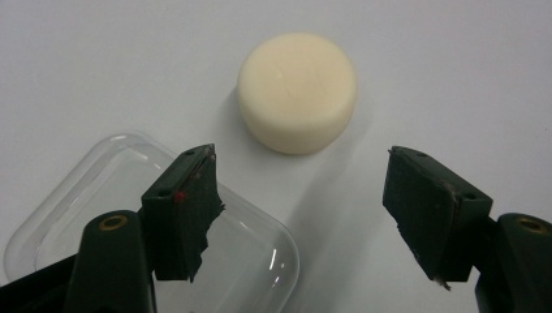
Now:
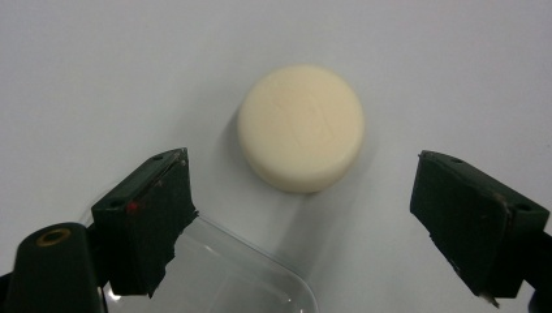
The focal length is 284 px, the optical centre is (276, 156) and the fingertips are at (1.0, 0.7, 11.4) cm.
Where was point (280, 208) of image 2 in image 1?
[277, 168]
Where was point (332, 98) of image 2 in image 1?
[329, 60]
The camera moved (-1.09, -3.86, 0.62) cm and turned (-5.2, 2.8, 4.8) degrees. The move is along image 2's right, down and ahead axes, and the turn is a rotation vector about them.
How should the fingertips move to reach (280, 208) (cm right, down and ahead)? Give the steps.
In image 1: (277, 168)
Lens distortion: small
With the camera's turn undone = (277, 168) rotated by (5.2, -2.8, -4.8) degrees = (263, 143)
Shift in y = 143 − 208 = -65 px
Pixels from centre = 143 − 156 = -13 px
Depth = (focal length × move down − pixels from centre × move ahead) / shift = (284 × (-3.86) − (-13) × 0.62) / (-65) = (-1096.24 − (-8.06)) / (-65) = -1088.18 / (-65) = 16.7 cm
Right of the camera = (x − centre x) × depth / focal length = (280 − 276) × 16.7 / 284 = 0.2 cm
Down from the camera = (y − centre y) × depth / focal length = (208 − 156) × 16.7 / 284 = 3.1 cm
From the fingertips = (right, down, depth) − fingertips = (0.2, 3.1, 16.7) − (1.0, 0.7, 11.4) = (-0.8, 2.4, 5.3) cm
Between the fingers? no
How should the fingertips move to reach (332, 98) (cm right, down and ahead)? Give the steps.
In image 1: (329, 60)
Lens distortion: small
With the camera's turn undone = (329, 60) rotated by (5.2, -2.8, -4.8) degrees = (307, 27)
Shift in y = 27 − 98 = -71 px
Pixels from centre = 27 − 156 = -129 px
Depth = (focal length × move down − pixels from centre × move ahead) / shift = (284 × (-3.86) − (-129) × 0.62) / (-71) = (-1096.24 − (-79.98)) / (-71) = -1016.26 / (-71) = 14.3 cm
Right of the camera = (x − centre x) × depth / focal length = (332 − 276) × 14.3 / 284 = 2.8 cm
Down from the camera = (y − centre y) × depth / focal length = (98 − 156) × 14.3 / 284 = -2.9 cm
From the fingertips = (right, down, depth) − fingertips = (2.8, -2.9, 14.3) − (1.0, 0.7, 11.4) = (1.8, -3.6, 2.9) cm
Between the fingers? no
